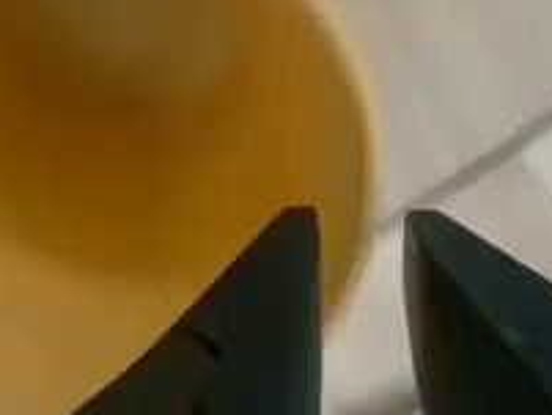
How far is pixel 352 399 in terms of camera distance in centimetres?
31.0

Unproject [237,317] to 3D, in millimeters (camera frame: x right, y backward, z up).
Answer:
(-3, -77, -9)

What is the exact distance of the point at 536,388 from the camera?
0.234 feet

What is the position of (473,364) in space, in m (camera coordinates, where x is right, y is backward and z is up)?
(0.019, -0.086, -0.014)

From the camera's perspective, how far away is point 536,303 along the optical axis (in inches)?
3.20

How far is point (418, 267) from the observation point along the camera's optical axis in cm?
10.5

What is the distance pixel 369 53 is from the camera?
21.8cm

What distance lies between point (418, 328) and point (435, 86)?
12.9 centimetres

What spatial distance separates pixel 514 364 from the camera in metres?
0.075

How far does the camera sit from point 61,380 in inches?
5.21

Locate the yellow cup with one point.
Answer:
(15, 125)

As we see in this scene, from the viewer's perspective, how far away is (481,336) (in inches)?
3.27
